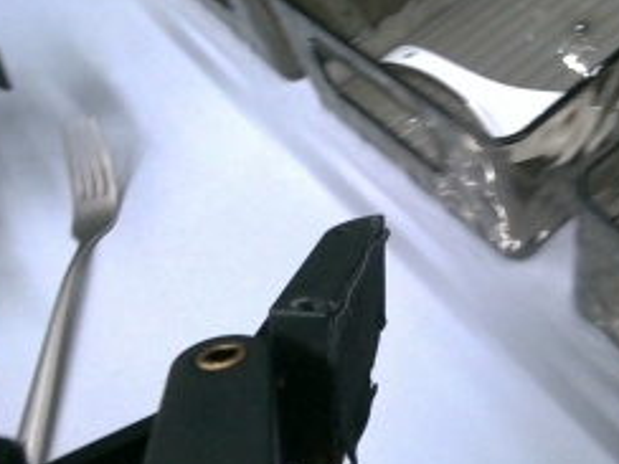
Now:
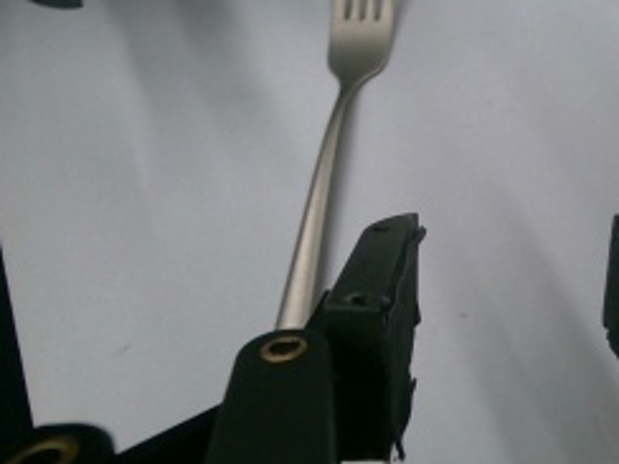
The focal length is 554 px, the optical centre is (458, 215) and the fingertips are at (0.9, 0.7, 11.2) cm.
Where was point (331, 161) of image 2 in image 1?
[67, 300]
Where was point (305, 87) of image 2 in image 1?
[54, 255]
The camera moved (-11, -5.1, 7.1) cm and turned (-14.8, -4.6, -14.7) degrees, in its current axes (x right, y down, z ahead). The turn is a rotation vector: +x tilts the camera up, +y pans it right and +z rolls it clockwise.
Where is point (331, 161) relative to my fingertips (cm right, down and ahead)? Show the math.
Match in image 1: (67, 300)
Lens distortion: small
Corrected for the turn = (67, 300) rotated by (14.8, 4.6, 14.7) degrees = (134, 64)
Disparity in x = 134 − 331 = -197 px
Pixels from centre = 134 − 458 = -324 px
Depth = (focal length × move right − pixels from centre × move ahead) / disparity = (554 × (-11) − (-324) × 7.1) / (-197) = (-6094 − (-2300.4)) / (-197) = -3793.6 / (-197) = 19.3 cm
Right of the camera = (x − centre x) × depth / focal length = (331 − 458) × 19.3 / 554 = -4.4 cm
Down from the camera = (y − centre y) × depth / focal length = (161 − 215) × 19.3 / 554 = -1.9 cm
From the fingertips = (right, down, depth) − fingertips = (-4.4, -1.9, 19.3) − (0.9, 0.7, 11.2) = (-5.3, -2.6, 8.1) cm
Between the fingers? no
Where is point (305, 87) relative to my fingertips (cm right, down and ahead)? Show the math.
Match in image 1: (54, 255)
Lens distortion: small
Corrected for the turn = (54, 255) rotated by (14.8, 4.6, 14.7) degrees = (126, 16)
Disparity in x = 126 − 305 = -179 px
Pixels from centre = 126 − 458 = -332 px
Depth = (focal length × move right − pixels from centre × move ahead) / disparity = (554 × (-11) − (-332) × 7.1) / (-179) = (-6094 − (-2357.2)) / (-179) = -3736.8 / (-179) = 20.9 cm
Right of the camera = (x − centre x) × depth / focal length = (305 − 458) × 20.9 / 554 = -5.8 cm
Down from the camera = (y − centre y) × depth / focal length = (87 − 215) × 20.9 / 554 = -4.8 cm
From the fingertips = (right, down, depth) − fingertips = (-5.8, -4.8, 20.9) − (0.9, 0.7, 11.2) = (-6.7, -5.5, 9.7) cm
Between the fingers? no
